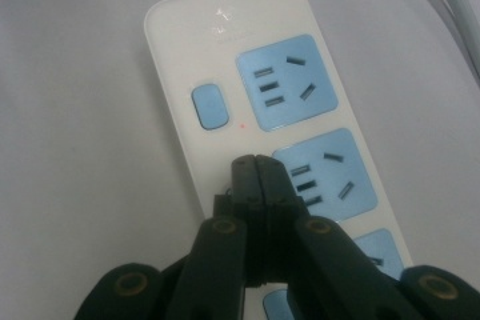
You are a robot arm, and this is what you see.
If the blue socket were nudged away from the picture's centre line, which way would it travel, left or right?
right

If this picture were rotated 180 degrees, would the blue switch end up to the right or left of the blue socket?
right

